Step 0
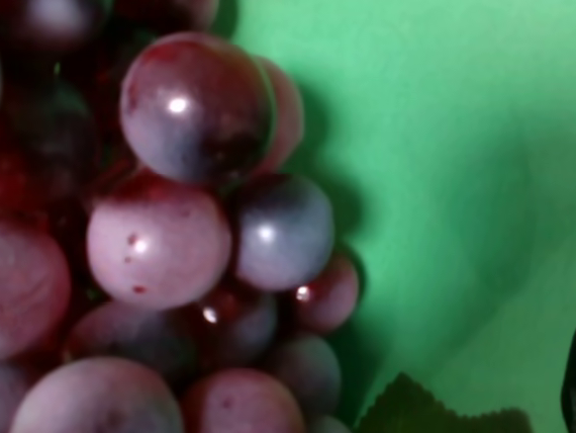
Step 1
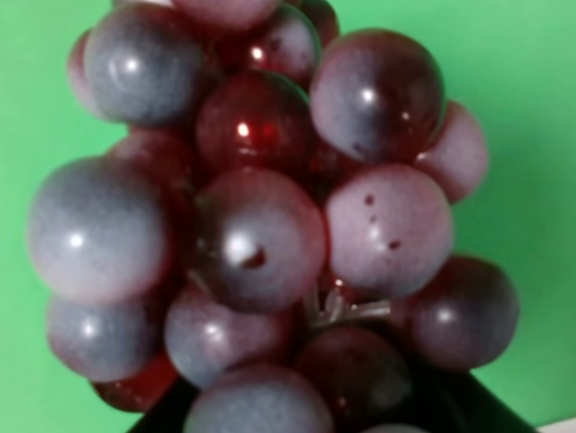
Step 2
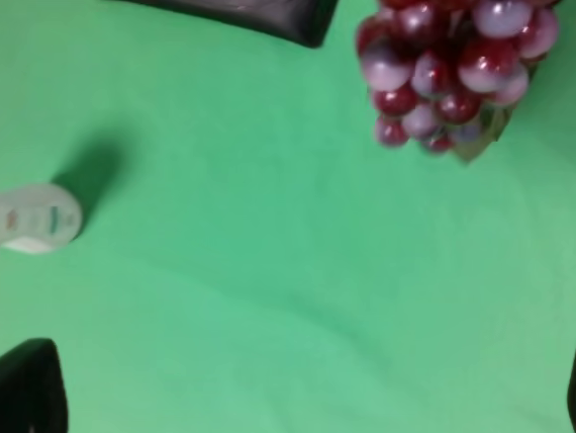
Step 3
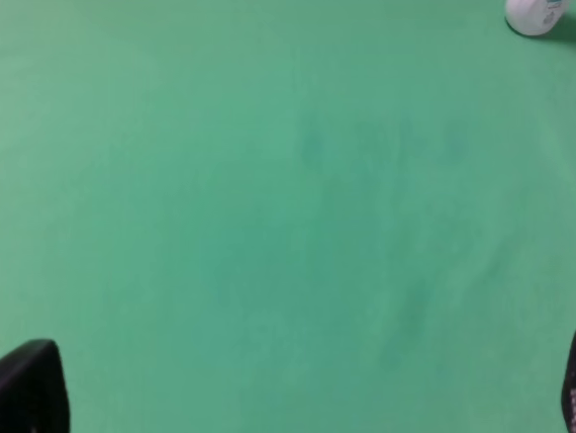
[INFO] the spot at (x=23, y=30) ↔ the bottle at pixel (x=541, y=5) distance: 33 cm
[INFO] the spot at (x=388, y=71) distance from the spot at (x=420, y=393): 22 cm
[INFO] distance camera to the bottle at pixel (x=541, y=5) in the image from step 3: 40 cm
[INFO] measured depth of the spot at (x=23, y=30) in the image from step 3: 39 cm
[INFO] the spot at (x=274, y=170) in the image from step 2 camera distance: 41 cm
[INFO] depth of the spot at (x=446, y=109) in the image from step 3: 39 cm
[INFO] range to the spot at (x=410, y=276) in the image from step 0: 11 cm
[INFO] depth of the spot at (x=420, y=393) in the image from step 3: 28 cm
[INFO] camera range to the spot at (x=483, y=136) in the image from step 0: 11 cm
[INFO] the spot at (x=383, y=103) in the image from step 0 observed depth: 11 cm
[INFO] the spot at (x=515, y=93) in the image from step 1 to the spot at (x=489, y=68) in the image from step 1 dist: 2 cm
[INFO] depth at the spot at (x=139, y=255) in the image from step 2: 42 cm
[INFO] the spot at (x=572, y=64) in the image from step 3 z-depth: 42 cm
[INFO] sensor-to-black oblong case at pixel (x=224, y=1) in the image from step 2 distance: 37 cm
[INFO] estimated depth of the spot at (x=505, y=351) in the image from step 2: 37 cm
